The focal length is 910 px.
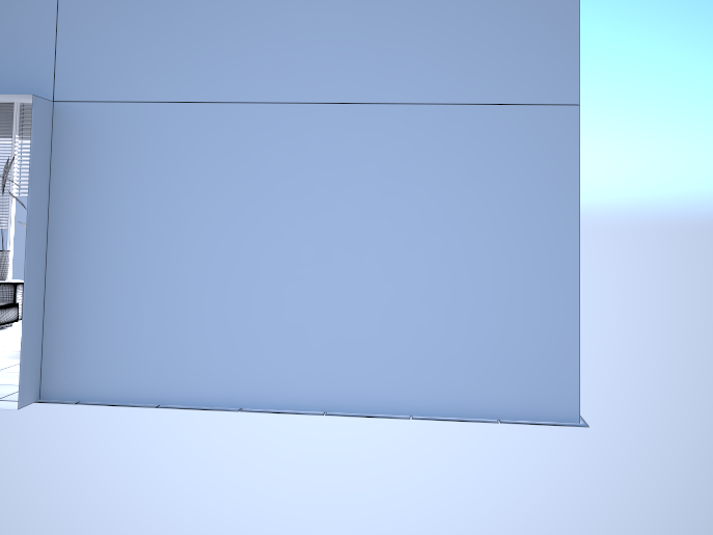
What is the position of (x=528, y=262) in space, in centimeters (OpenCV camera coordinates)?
(122, -4, 654)

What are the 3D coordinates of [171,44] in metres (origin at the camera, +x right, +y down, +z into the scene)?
(-1.38, -1.66, 6.68)

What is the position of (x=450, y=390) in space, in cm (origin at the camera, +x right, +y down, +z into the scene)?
(66, 85, 662)

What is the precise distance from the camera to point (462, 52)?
651cm

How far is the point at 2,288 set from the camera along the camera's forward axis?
37.1 feet

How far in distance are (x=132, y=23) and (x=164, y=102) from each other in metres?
0.66

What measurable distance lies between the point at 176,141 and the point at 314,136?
1.04m

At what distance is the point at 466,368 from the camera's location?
6609 mm

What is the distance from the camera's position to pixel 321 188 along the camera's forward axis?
6639mm

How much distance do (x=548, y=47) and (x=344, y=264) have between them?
7.03 feet

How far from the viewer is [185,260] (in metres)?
6.74

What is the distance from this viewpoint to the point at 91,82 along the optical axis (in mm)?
6743

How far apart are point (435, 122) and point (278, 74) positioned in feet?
3.96

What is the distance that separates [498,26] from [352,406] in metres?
2.92

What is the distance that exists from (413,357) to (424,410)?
0.37 meters

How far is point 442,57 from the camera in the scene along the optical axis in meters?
6.53

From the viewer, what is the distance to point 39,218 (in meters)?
6.67

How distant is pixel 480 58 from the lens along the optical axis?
651cm
